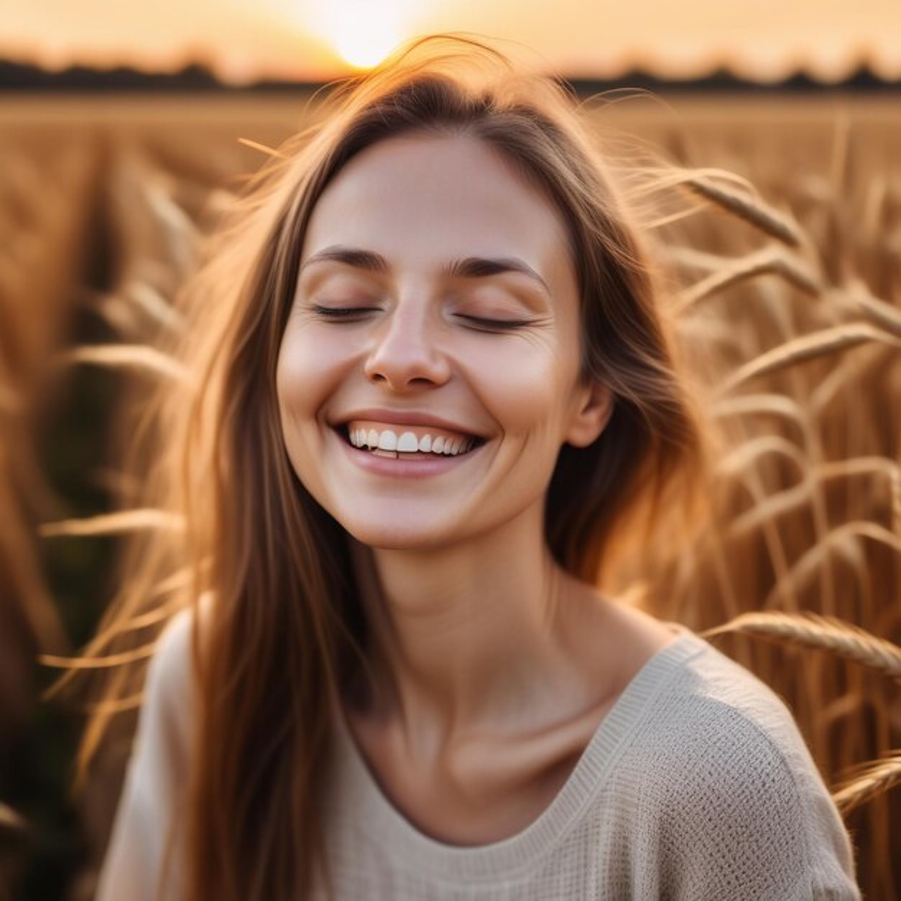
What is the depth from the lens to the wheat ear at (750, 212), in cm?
67.8
